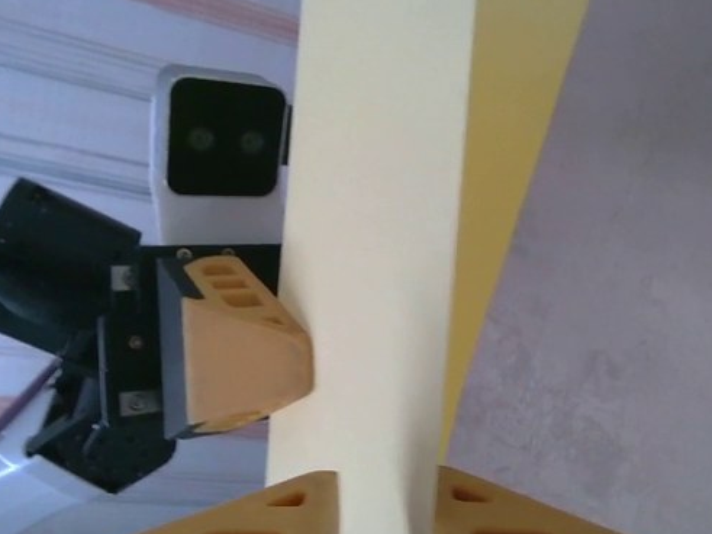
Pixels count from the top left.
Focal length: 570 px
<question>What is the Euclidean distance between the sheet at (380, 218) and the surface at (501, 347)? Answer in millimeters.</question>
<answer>They're about 374 millimeters apart.</answer>
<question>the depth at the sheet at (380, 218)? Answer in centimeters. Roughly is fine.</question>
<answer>11 centimeters, roughly.</answer>
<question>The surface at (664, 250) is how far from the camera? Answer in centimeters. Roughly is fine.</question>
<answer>31 centimeters, roughly.</answer>
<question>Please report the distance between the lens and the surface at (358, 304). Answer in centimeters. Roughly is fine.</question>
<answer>Somewhere near 11 centimeters.</answer>
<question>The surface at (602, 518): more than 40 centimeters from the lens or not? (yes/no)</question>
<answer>No</answer>
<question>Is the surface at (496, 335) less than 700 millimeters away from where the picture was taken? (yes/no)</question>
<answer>Yes</answer>
